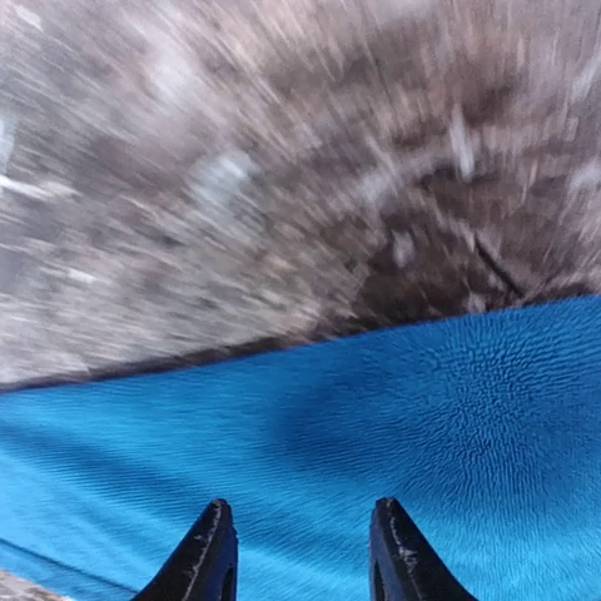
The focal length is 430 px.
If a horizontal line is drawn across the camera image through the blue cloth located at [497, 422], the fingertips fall below it.
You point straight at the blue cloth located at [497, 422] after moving 0.046 m right and 0.022 m up.
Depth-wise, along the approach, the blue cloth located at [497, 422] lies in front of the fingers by 0.009 m.
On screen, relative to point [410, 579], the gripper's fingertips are higher.
